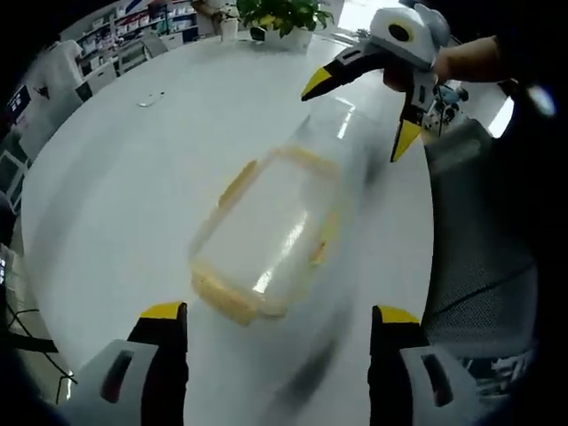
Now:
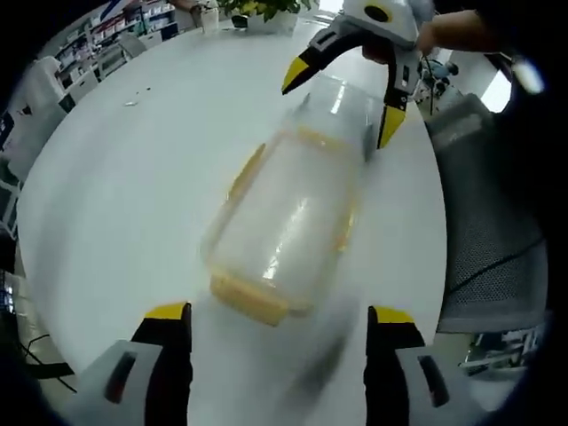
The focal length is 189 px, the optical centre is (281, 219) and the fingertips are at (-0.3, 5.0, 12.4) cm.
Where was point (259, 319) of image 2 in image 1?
[234, 319]
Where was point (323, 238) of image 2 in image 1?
[302, 250]
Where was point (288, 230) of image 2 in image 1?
[270, 240]
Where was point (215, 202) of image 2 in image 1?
[207, 207]
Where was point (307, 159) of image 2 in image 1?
[297, 178]
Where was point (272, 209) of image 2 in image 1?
[258, 221]
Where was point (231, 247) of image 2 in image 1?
[214, 251]
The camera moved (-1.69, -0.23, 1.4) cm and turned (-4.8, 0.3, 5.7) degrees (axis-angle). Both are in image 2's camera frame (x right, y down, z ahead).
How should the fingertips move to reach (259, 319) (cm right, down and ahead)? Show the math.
Same point in image 1: (234, 319)
Lens distortion: too large to triangulate
Estimated depth ≈ 13.6 cm
Right of the camera ≈ -1.8 cm
Down from the camera ≈ 8.0 cm
Offset = (right, down, depth) − fingertips = (-1.8, 8.0, 13.6) − (-0.3, 5.0, 12.4) = (-1.5, 3.0, 1.2) cm
If I closed now, would that point be between the fingertips? no
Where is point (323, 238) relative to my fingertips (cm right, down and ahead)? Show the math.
Same point in image 1: (302, 250)
Lens distortion: small
Corrected for the turn = (302, 250) rotated by (4.8, -0.3, -5.7) degrees = (303, 232)
Disparity in x = 303 − 323 = -20 px
Pixels from centre = 303 − 281 = 22 px
Depth = (focal length × move right − pixels from centre × move ahead) ÷ disparity = (189 × (-1.69) − 22 × 1.4) ÷ (-20) = (-319.41 − 30.8) ÷ (-20) = -350.21 ÷ (-20) = 17.5 cm
Right of the camera = (x − centre x) × depth ÷ focal length = (323 − 281) × 17.5 ÷ 189 = 3.9 cm
Down from the camera = (y − centre y) × depth ÷ focal length = (238 − 219) × 17.5 ÷ 189 = 1.8 cm
Offset = (right, down, depth) − fingertips = (3.9, 1.8, 17.5) − (-0.3, 5.0, 12.4) = (4.2, -3.2, 5.1) cm
If I closed now, would that point be between the fingertips? no
